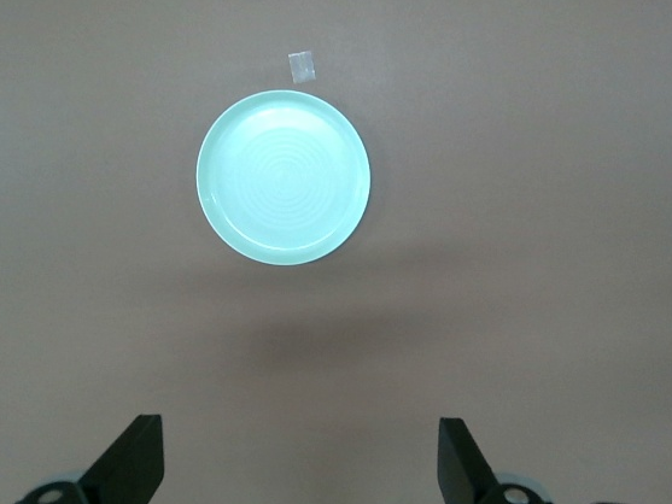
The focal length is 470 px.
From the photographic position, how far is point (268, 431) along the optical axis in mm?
568

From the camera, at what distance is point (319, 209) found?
0.513 m

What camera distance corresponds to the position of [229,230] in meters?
0.513

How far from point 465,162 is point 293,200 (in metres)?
0.192

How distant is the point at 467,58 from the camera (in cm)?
49.0

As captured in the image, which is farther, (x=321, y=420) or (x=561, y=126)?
(x=321, y=420)

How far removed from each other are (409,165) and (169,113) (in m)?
0.264

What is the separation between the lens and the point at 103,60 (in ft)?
1.588

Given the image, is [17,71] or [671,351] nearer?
[17,71]

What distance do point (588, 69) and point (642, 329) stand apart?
30.7 cm

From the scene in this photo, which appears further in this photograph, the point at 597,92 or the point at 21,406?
the point at 21,406

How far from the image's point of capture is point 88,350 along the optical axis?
1.786 feet

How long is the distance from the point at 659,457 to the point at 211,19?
736mm

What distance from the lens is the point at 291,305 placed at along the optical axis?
21.21 inches

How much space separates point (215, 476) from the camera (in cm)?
57.9

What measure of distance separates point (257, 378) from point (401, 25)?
0.423 m

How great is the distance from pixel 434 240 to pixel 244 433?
326 millimetres

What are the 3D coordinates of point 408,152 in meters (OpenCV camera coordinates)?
(0.078, -0.108, 0.508)

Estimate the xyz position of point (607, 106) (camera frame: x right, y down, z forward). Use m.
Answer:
(0.292, -0.157, 0.502)

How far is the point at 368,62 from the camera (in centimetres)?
48.9

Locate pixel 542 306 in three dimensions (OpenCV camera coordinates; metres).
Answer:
(0.240, 0.064, 0.544)
